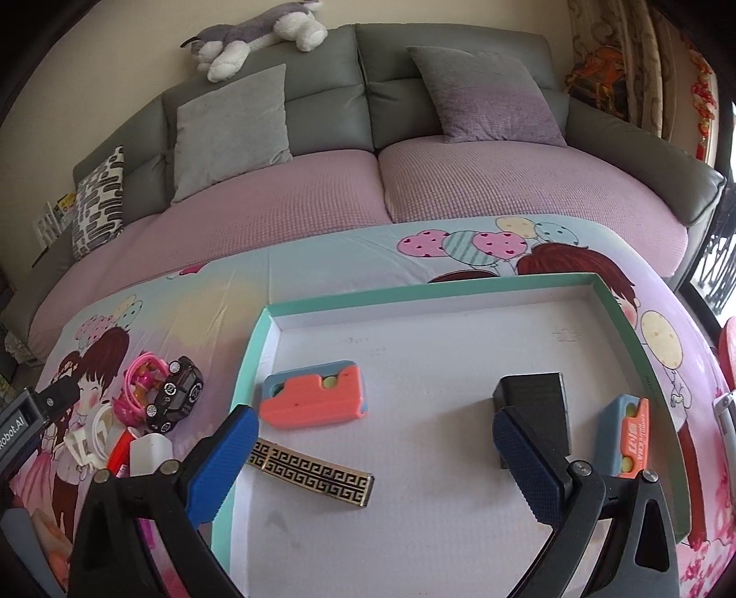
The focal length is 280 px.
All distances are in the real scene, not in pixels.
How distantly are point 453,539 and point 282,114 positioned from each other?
93.1 centimetres

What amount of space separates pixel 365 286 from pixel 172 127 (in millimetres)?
1166

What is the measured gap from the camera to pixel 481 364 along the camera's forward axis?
18.8cm

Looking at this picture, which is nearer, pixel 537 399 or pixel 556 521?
pixel 556 521

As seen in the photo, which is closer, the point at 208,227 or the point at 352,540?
the point at 352,540

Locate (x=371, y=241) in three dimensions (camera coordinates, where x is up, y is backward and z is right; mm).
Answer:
(96, -316, -1)

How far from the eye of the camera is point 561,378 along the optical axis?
0.138 meters

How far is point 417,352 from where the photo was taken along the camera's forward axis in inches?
7.98

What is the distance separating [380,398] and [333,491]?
0.070 meters

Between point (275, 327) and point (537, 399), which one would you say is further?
point (275, 327)

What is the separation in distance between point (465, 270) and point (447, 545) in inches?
8.82

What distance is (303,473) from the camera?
0.143 m

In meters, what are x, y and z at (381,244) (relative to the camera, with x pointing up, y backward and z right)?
(0.090, -0.307, 0.009)

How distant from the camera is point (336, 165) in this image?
23.02 inches

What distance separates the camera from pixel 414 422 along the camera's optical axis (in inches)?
6.68

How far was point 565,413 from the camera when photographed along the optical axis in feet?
0.415

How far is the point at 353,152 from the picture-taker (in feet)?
2.343
